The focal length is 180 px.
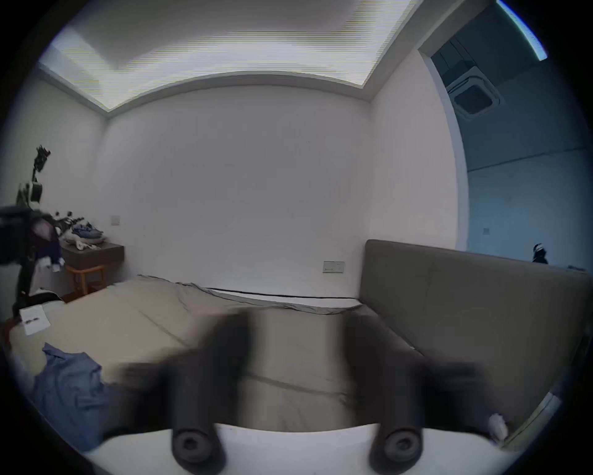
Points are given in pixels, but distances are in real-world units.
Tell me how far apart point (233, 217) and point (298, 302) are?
79.7 cm

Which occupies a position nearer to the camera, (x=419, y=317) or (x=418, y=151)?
(x=419, y=317)

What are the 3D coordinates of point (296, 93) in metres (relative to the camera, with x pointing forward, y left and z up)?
(1.241, -0.004, 1.297)

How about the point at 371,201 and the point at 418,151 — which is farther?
the point at 371,201

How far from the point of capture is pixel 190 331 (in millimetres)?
666

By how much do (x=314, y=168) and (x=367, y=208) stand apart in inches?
21.43

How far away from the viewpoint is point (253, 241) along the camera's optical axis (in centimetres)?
131.1

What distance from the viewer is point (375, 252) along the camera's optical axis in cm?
118.7

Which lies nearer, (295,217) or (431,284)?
(431,284)

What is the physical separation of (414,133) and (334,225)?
894 mm

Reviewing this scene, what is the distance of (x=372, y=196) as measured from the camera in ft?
4.483

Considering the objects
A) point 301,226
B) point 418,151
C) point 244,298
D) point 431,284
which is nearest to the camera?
point 431,284

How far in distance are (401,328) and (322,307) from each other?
0.542m

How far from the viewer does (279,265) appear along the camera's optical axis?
1343 mm

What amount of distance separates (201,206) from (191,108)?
39.54 inches

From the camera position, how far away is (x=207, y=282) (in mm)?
1298

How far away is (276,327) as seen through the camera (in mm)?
862

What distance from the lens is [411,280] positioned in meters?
0.769

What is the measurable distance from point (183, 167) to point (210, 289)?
1.037 metres

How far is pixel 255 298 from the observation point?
1227 mm

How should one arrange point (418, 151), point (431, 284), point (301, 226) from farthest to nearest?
point (301, 226), point (418, 151), point (431, 284)

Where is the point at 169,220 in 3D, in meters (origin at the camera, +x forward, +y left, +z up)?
(1.233, 1.077, 0.152)

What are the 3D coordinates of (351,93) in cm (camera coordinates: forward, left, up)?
(124.8, -51.9, 136.4)
